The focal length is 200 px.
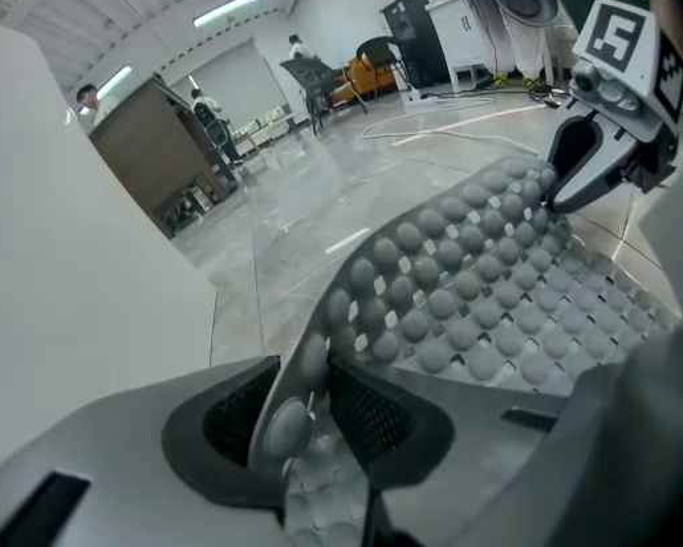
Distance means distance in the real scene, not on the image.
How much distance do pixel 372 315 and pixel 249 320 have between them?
18.8 centimetres

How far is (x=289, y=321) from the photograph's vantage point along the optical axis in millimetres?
225

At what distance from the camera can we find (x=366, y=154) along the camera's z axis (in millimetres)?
544

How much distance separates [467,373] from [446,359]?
0.021 metres

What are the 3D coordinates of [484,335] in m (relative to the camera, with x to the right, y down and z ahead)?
(0.111, 0.048, 0.141)

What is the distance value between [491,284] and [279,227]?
38.0cm

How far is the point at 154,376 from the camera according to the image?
0.424 ft

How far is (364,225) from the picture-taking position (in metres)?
0.305

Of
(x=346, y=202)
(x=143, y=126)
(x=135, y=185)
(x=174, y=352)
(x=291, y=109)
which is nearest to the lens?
(x=174, y=352)

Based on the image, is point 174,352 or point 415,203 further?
point 415,203

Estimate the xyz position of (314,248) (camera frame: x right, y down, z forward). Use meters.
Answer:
(-0.041, -0.038, 0.308)

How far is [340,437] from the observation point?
5.10 inches

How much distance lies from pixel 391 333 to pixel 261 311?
0.181 metres

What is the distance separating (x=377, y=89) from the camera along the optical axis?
7.646 ft

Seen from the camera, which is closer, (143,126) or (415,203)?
(415,203)

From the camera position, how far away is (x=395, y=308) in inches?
5.40

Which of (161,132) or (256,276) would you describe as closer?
(256,276)

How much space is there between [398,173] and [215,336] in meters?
0.444

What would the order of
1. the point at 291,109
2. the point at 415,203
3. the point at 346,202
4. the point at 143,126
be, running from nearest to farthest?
the point at 415,203 → the point at 346,202 → the point at 143,126 → the point at 291,109

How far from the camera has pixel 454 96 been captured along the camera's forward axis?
85.7 cm

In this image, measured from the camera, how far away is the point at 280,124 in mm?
3858

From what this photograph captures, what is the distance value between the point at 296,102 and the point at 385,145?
4.939 meters

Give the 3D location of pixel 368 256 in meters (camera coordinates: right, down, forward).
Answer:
(0.016, -0.010, 0.122)
